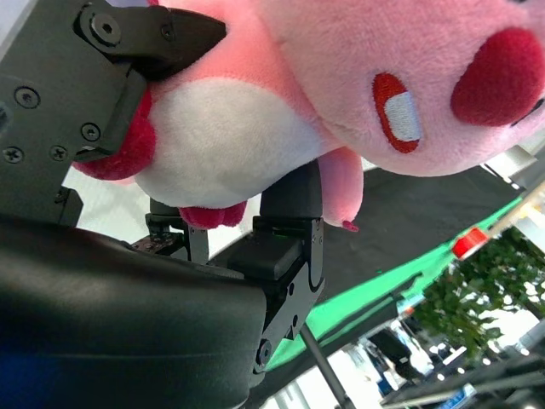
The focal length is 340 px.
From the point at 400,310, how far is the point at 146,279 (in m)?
1.46

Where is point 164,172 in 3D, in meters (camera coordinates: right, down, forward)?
(-0.028, -0.009, 0.087)

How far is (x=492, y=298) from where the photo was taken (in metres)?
3.56

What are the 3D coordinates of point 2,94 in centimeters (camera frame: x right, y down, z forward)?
(-4.6, -1.9, 5.6)

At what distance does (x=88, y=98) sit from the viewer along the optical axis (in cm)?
6.5

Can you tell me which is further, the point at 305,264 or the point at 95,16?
the point at 305,264

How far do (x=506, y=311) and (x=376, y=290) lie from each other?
3.56 meters

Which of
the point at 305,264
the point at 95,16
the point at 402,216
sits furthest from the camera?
the point at 402,216

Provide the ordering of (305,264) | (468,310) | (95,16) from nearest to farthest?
(95,16) < (305,264) < (468,310)

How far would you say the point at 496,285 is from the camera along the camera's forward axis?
3.54m

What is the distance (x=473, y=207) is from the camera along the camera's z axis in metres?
0.89

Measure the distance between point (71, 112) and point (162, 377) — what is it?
0.177ft

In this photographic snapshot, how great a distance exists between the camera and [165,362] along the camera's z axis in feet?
0.21

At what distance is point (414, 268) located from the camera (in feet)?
2.91

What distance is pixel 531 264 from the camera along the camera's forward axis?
11.156ft

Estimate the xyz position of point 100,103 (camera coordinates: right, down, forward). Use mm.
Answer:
(-35, -21, 67)

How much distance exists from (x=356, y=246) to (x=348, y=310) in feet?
0.63

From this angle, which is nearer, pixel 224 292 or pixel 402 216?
pixel 224 292

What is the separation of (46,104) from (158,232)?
3.40 inches

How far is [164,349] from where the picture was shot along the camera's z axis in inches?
2.52

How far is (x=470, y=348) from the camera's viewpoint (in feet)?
11.86

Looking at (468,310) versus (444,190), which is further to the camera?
(468,310)
